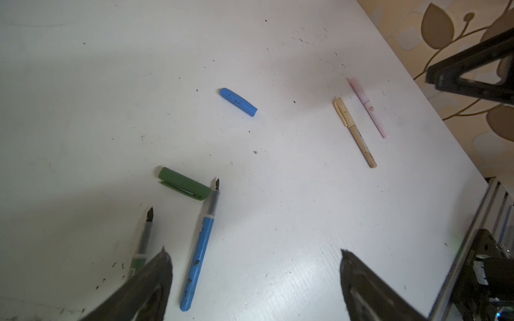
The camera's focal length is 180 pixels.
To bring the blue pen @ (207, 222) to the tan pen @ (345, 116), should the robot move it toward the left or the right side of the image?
right

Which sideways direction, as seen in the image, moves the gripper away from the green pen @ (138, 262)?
right

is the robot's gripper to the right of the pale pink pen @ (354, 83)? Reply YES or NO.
NO

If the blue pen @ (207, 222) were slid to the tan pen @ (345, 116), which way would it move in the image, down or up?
up

